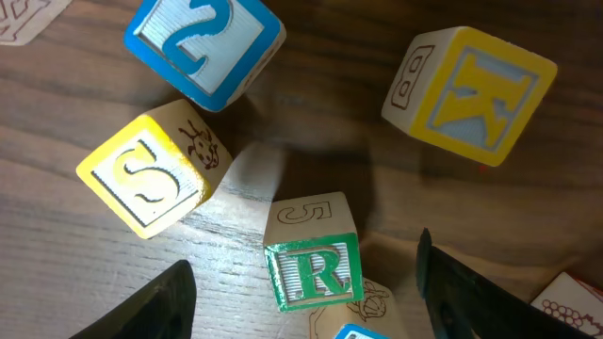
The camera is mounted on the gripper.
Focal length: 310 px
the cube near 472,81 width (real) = 40 mm.
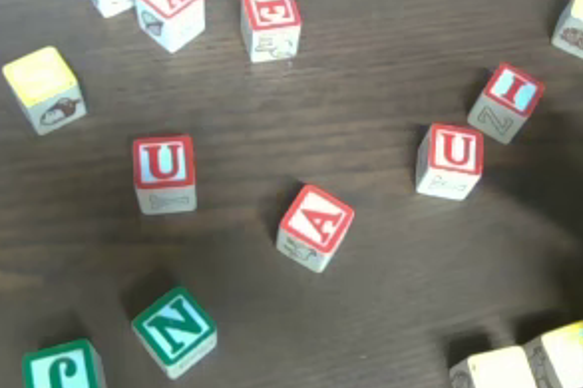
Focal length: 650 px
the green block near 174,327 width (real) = 30 mm.
